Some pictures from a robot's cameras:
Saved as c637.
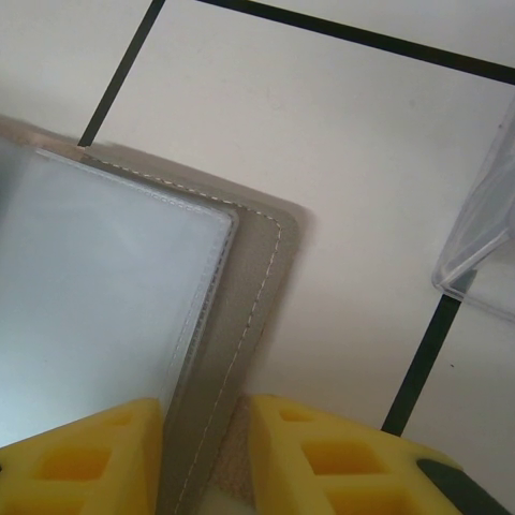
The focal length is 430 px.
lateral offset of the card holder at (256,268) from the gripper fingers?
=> 1.2 centimeters right.
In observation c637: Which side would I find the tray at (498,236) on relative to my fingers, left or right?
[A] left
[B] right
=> [B]
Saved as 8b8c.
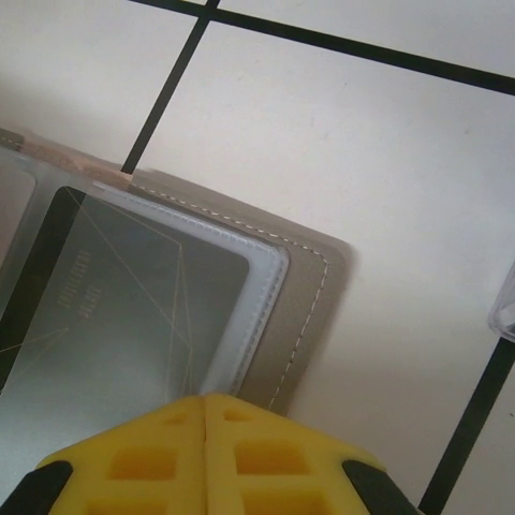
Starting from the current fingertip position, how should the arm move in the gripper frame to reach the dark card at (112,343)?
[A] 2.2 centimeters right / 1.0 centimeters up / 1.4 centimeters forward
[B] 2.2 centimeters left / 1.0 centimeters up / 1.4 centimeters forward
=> [B]
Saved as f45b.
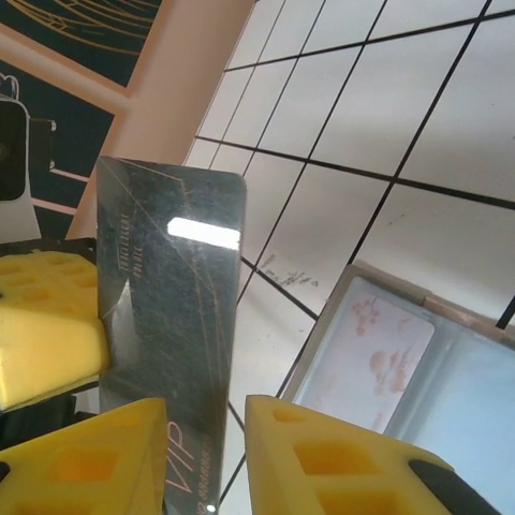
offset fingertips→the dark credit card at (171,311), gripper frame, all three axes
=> 0.8 centimeters left / 1.7 centimeters up / 1.6 centimeters forward.
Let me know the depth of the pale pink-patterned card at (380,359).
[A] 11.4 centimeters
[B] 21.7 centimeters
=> [B]
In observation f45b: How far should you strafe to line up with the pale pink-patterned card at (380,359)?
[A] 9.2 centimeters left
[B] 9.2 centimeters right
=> [B]
